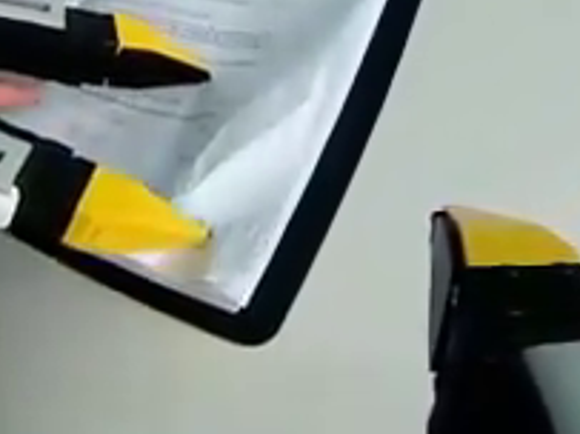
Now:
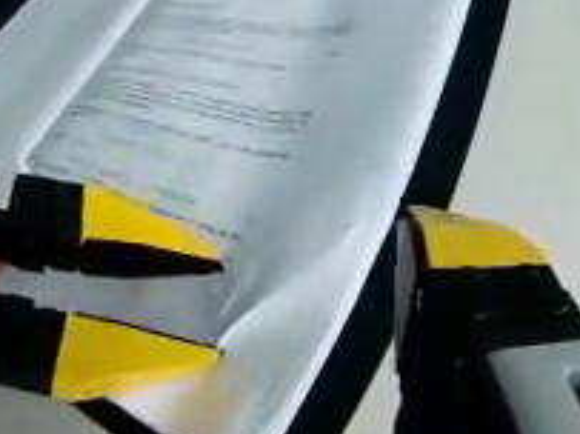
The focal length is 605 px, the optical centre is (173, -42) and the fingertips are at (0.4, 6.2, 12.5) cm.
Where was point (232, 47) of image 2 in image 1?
out of view
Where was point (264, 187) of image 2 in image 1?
[236, 87]
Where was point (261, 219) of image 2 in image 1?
[234, 109]
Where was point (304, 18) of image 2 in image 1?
out of view
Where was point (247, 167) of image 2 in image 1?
[221, 73]
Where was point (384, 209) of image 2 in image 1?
[329, 112]
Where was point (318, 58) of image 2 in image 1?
out of view
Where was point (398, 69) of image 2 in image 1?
[342, 8]
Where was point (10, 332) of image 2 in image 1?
[47, 174]
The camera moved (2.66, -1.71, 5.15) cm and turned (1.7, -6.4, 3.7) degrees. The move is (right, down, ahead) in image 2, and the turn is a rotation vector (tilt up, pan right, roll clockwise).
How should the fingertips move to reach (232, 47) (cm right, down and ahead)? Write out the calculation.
In image 1: out of view, so can't triangulate
Depth ≈ 26.9 cm
Right of the camera = (x − centre x) × depth ÷ focal length = (232 − 173) × 26.9 ÷ 605 = 2.6 cm
Down from the camera = (y − centre y) × depth ÷ focal length = (47 − (-42)) × 26.9 ÷ 605 = 4.0 cm
From the fingertips = (right, down, depth) − fingertips = (2.6, 4.0, 26.9) − (0.4, 6.2, 12.5) = (2.2, -2.2, 14.4) cm
Would closing now pinch that exact spot? no
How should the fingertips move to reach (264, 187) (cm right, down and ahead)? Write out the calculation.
In image 1: (236, 87)
Lens distortion: too large to triangulate
Depth ≈ 19.3 cm
Right of the camera ≈ 3.1 cm
Down from the camera ≈ 7.8 cm
From the fingertips = (right, down, depth) − fingertips = (3.1, 7.8, 19.3) − (0.4, 6.2, 12.5) = (2.7, 1.6, 6.8) cm
Would closing now pinch that exact spot? no
